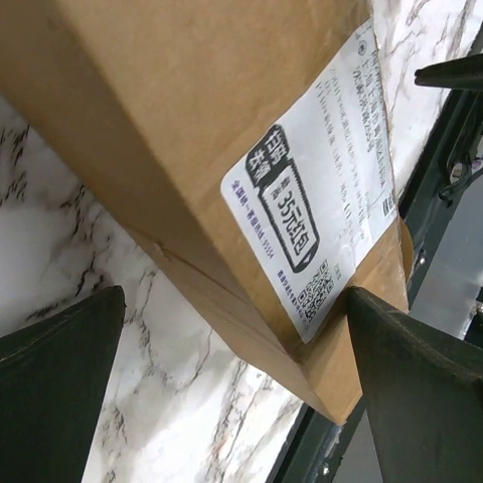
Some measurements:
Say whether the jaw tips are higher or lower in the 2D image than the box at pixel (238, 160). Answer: lower
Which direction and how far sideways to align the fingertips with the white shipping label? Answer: right: 0.9 inches
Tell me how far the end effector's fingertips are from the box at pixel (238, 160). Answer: about 3.0 inches
